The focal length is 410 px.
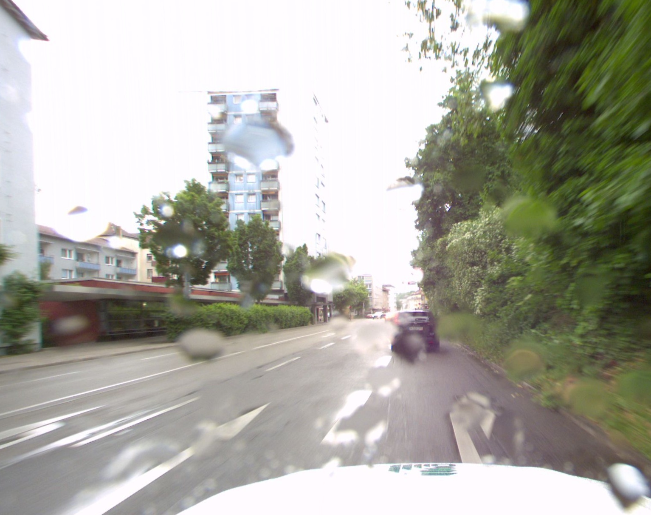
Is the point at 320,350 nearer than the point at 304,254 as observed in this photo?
Yes

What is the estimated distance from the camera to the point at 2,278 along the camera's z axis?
21.2m

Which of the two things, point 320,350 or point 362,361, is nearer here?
point 362,361

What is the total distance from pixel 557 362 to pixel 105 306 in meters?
27.0

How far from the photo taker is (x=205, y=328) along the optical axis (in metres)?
28.4

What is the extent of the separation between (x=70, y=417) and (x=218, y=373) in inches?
184

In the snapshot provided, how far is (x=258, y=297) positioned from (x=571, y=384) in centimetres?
3772

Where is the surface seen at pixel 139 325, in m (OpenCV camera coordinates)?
(-11.83, 4.64, 30.32)

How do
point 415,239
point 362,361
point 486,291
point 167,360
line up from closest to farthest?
point 362,361 < point 486,291 < point 167,360 < point 415,239

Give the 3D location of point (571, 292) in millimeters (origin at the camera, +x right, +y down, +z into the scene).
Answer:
(3955, 519, 5956)

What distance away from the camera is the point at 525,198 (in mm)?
6599

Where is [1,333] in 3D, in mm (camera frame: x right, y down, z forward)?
(-13195, 3336, 20619)

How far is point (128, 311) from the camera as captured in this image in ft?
100

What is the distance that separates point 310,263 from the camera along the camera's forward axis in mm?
57121

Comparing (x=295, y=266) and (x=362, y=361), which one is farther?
(x=295, y=266)

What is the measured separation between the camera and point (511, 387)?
726 centimetres

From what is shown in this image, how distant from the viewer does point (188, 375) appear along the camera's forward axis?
1103 cm

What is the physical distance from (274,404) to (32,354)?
18.5 metres

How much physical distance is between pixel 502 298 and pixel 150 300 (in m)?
26.2

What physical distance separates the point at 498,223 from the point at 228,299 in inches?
1119

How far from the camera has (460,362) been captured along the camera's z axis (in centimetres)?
1129

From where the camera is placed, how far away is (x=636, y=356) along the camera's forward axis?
15.3 feet

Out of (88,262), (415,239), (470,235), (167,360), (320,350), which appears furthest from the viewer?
(88,262)
